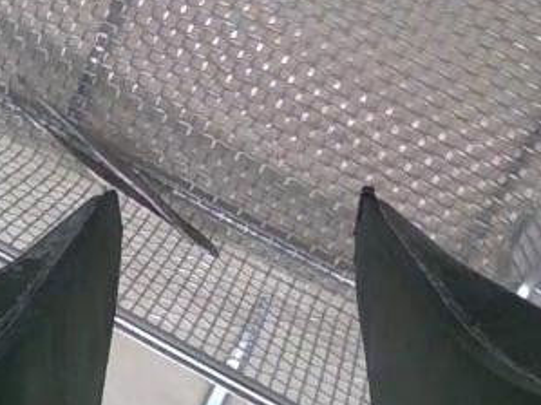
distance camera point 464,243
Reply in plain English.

It's 11.3 inches away.

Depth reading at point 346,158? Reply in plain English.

Roughly 11.2 inches.

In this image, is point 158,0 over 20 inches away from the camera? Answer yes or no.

No.

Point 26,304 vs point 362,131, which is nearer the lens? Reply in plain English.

Closer: point 26,304

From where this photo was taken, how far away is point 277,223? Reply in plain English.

That's 11.7 inches.

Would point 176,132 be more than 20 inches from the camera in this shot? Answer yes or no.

No.

